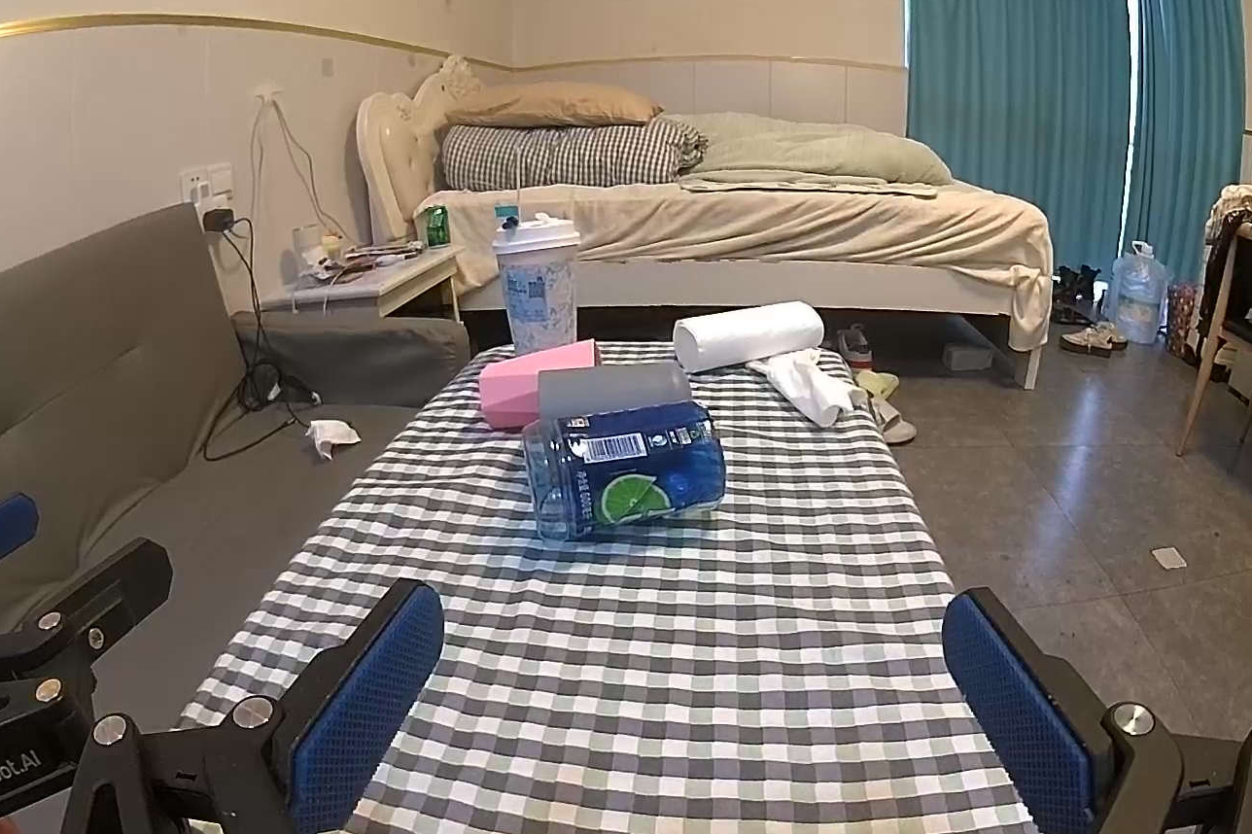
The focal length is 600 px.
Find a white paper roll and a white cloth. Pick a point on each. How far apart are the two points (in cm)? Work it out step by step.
White paper roll: at (737, 336), depth ≈ 56.3 cm
White cloth: at (796, 376), depth ≈ 51.9 cm
Difference across the image ≈ 6.3 cm
Depth difference = 56.3 − 51.9 = 4.4 cm
Straight-line distance = √(difference across the image² + depth difference²) = √(6.3² + 4.4²) = 7.7 cm
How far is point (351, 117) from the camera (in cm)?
145.1
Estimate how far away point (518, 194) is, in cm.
164.8
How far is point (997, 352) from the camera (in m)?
1.872
